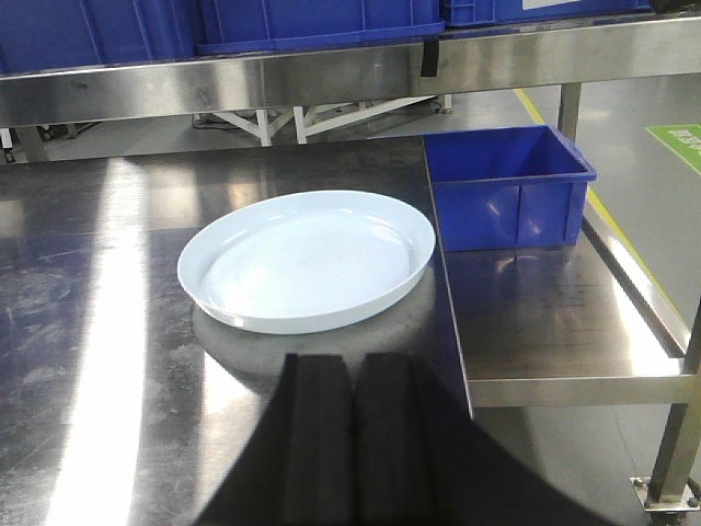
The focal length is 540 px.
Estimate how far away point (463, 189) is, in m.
1.12
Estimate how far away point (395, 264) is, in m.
0.38
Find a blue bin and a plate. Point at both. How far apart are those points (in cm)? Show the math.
Blue bin: at (509, 185), depth ≈ 110.5 cm
Plate: at (308, 262), depth ≈ 40.0 cm
Difference in the image plane ≈ 37.8 cm
Depth difference = 110.5 − 40.0 = 70.5 cm
Total distance = √(difference in the image plane² + depth difference²) = √(37.8² + 70.5²) = 80.0 cm
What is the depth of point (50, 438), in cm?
27.4
